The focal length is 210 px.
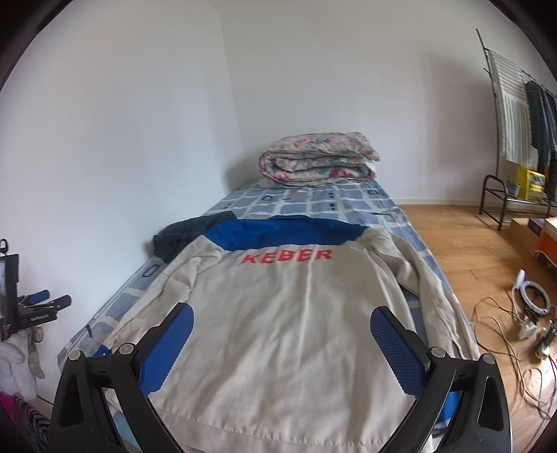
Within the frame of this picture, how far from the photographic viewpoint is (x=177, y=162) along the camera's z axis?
37.69 inches

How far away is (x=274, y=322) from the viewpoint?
0.40 m

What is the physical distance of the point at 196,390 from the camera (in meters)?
0.28

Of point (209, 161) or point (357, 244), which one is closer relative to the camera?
point (357, 244)

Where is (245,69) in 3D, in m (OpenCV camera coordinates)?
(-0.286, -1.487, 1.395)

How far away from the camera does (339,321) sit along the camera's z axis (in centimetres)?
38.0

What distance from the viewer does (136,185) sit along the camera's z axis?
0.71 metres

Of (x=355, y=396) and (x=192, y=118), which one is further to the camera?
(x=192, y=118)

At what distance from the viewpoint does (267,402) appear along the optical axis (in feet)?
0.82

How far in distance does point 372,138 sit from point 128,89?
1.71 m

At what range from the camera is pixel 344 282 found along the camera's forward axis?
474mm

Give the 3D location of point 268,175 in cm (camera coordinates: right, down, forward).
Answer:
(-6.2, -41.2, 131.3)

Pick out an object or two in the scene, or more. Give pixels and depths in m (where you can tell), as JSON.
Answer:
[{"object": "folded floral quilt", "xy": [317, 164], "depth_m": 1.250}, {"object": "ring light", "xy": [529, 296]}]

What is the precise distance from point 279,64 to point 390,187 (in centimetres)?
142.7

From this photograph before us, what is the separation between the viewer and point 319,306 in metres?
0.42

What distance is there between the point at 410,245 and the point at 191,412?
593 mm

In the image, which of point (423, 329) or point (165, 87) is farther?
point (165, 87)

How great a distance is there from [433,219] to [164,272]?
176.0 centimetres
